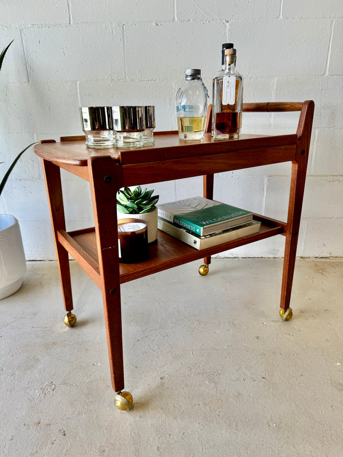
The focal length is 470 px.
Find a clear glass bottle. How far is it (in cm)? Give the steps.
Location: (227, 100)
Edge pixels: (226, 138), (231, 48)
Apparent span = √((231 − 226)² + (138 − 48)²) = 90 px
Actual span ≈ 23.7 cm
Depth = focal length × actual span ÷ apparent span = 470 × 23.7 ÷ 90 = 123.8 cm
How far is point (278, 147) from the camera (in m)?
1.26
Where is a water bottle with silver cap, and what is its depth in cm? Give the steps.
Location: (191, 106)
Edge pixels: (190, 138), (193, 68)
Apparent span = √((193 − 190)² + (138 − 68)²) = 70 px
Actual span ≈ 19.2 cm
Depth = focal length × actual span ÷ apparent span = 470 × 19.2 ÷ 70 = 128.9 cm
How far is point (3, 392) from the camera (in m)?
1.24
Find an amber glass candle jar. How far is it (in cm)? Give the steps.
Location: (132, 240)
Edge pixels: (131, 219), (133, 263)
Apparent span = √((133 − 131)² + (263 − 219)²) = 44 px
Actual span ≈ 11.2 cm
Depth = focal length × actual span ÷ apparent span = 470 × 11.2 ÷ 44 = 119.6 cm
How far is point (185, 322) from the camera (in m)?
1.49
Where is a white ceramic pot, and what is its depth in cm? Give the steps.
Location: (148, 220)
Edge pixels: (117, 211), (157, 229)
Apparent span = √((157 − 117)² + (229 − 211)²) = 44 px
Actual span ≈ 12.3 cm
Depth = focal length × actual span ÷ apparent span = 470 × 12.3 ÷ 44 = 131.4 cm
